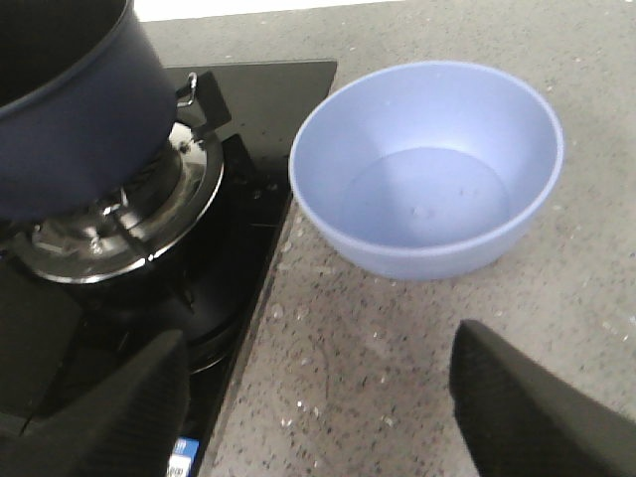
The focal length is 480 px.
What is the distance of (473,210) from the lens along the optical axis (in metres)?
0.310

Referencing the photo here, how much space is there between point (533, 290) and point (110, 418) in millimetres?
259

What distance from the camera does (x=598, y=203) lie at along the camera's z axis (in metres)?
0.309

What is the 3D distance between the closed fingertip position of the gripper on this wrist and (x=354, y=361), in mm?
170

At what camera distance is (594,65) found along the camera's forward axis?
38.4cm

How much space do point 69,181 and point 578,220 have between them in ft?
1.013

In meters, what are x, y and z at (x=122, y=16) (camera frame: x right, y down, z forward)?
(-0.113, -0.121, 0.280)

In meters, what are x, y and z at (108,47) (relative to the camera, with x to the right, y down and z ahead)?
(-0.117, -0.100, 0.271)

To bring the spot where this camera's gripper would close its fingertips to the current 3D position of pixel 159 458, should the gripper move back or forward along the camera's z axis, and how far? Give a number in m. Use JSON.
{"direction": "back", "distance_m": 0.021}

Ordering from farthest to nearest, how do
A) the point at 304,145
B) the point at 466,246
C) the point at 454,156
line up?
the point at 454,156, the point at 304,145, the point at 466,246

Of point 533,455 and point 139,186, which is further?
point 139,186

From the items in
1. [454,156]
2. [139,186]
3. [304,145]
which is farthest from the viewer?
[139,186]

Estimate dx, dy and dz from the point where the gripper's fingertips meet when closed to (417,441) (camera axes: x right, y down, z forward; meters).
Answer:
(0.048, 0.076, 0.131)

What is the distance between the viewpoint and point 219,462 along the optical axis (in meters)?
0.263

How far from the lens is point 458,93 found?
0.310 m

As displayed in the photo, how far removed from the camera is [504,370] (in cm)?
8.9

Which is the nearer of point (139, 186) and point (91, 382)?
point (91, 382)

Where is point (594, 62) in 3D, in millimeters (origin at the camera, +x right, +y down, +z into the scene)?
(214, -131, 386)

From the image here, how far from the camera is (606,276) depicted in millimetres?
279

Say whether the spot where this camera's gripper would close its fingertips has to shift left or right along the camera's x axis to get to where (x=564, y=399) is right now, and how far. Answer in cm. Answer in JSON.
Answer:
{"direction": "right", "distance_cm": 3.8}

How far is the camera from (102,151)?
0.289 metres

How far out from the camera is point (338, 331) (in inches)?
11.57

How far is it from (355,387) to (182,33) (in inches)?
17.93

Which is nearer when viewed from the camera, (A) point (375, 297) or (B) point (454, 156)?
(A) point (375, 297)

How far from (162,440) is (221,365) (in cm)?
20.3

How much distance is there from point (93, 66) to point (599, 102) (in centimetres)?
34.0

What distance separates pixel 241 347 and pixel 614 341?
8.18 inches
